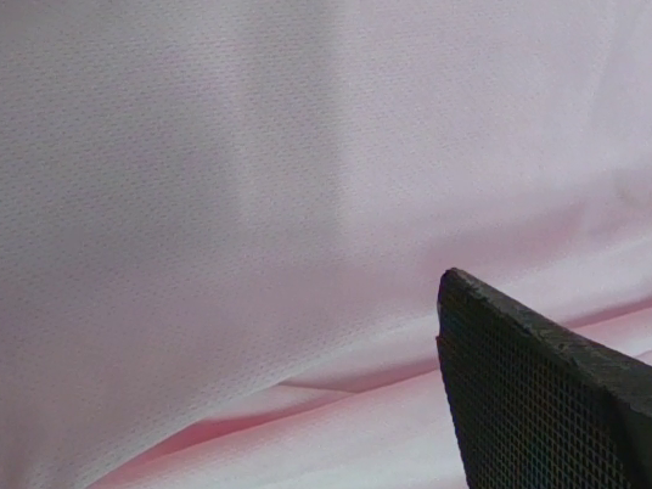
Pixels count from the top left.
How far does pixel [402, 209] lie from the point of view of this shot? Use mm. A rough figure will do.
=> 219 millimeters
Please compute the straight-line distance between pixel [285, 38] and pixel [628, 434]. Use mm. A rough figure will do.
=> 120 millimeters
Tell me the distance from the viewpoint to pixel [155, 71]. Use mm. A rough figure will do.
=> 163 millimeters
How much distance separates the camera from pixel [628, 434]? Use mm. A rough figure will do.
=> 87 millimeters
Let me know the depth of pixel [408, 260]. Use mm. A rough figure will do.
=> 228 millimeters
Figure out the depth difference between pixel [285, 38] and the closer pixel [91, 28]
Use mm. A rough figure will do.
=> 27 millimeters
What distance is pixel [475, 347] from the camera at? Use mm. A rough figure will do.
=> 133 millimeters
